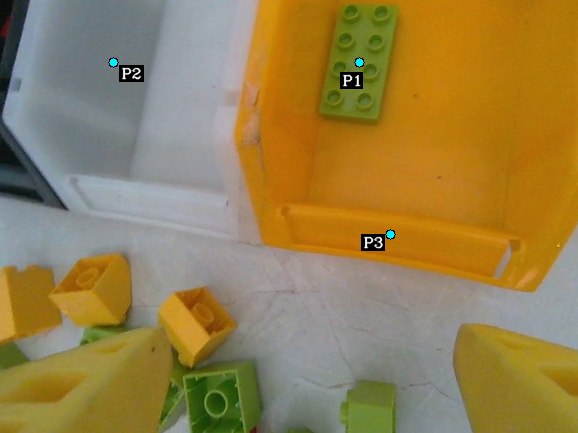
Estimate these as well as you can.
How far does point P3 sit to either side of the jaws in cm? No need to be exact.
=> right 3 cm
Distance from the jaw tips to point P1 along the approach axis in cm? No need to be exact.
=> 15 cm
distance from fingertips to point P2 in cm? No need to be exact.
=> 21 cm
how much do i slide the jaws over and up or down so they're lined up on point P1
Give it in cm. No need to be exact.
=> right 3 cm, up 5 cm
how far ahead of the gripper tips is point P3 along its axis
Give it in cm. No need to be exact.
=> 7 cm
